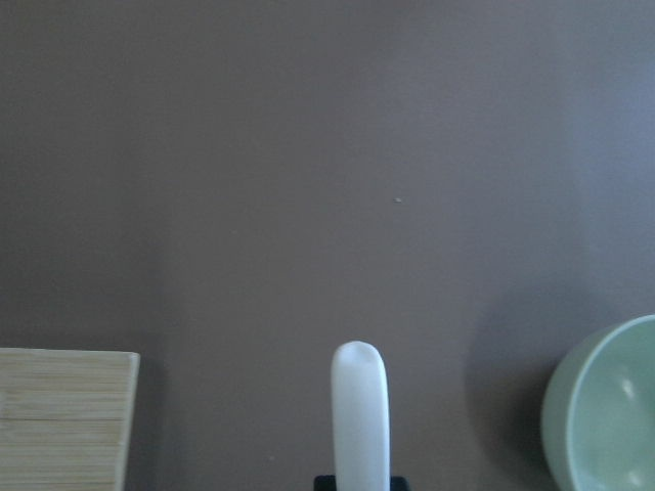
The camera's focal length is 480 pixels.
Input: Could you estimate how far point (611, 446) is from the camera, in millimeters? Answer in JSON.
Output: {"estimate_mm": 305}
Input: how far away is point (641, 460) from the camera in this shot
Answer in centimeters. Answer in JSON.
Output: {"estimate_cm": 30.6}
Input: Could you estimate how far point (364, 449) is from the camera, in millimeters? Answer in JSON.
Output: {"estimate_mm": 138}
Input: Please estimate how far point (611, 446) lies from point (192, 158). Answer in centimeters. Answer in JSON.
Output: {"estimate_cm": 32.2}
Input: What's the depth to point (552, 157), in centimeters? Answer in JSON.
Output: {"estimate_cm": 34.2}
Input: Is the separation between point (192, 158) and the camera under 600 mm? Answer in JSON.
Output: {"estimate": true}
